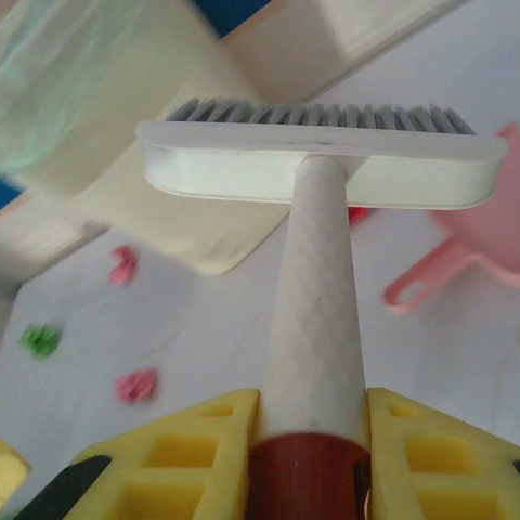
the pink scrap seen at (137, 385) aperture needed: 3.4 centimetres
the pink scrap seen at (137, 385) longest visible dimension: 4.9 centimetres
the pink scrap seen at (137, 385) camera range: 49.3 centimetres
